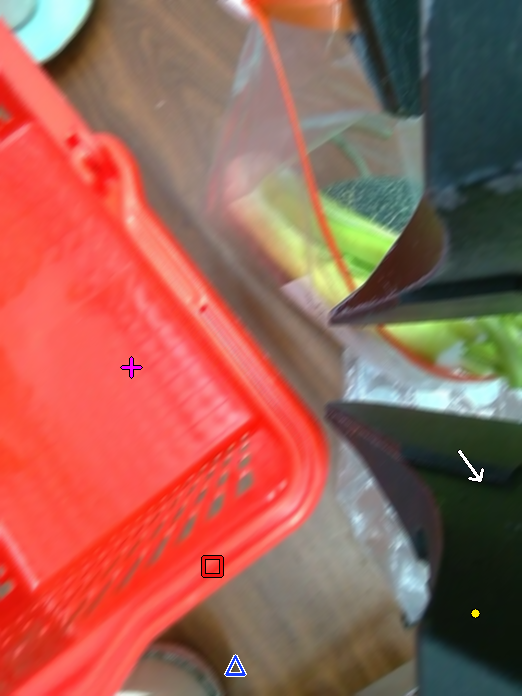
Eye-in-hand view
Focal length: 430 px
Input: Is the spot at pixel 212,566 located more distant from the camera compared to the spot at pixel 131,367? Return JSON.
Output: {"estimate": false}
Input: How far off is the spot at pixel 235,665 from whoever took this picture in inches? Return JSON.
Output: {"estimate_in": 13.8}
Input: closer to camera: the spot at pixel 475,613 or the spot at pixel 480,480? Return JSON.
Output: {"estimate": "spot at pixel 475,613"}
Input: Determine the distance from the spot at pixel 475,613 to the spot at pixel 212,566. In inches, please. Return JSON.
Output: {"estimate_in": 4.5}
